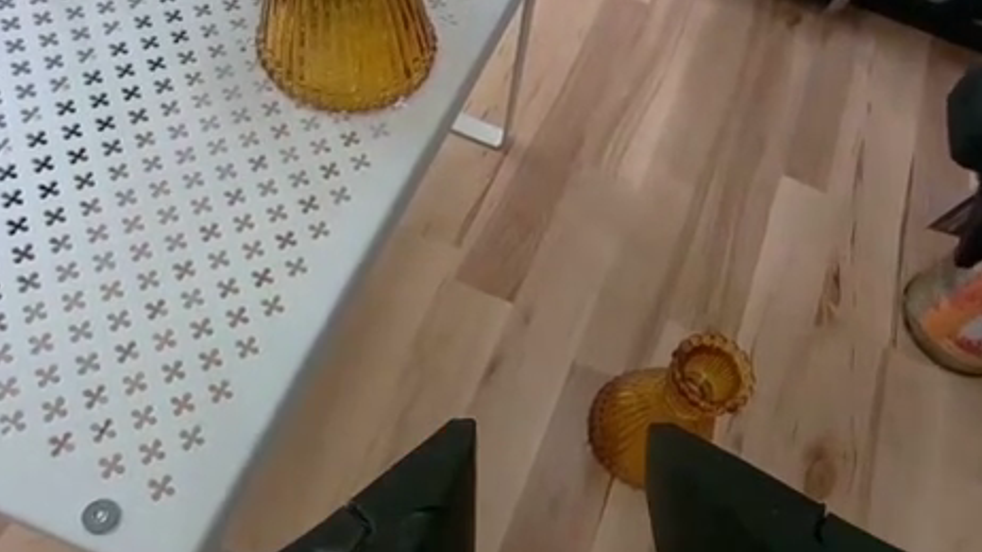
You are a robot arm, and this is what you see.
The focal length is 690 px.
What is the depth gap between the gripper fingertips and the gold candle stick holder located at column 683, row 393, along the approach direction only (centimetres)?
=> approx. 18.7 cm
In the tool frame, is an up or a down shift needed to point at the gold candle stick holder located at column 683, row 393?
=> down
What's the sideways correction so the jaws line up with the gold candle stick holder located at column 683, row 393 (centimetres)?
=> 7.0 cm to the right
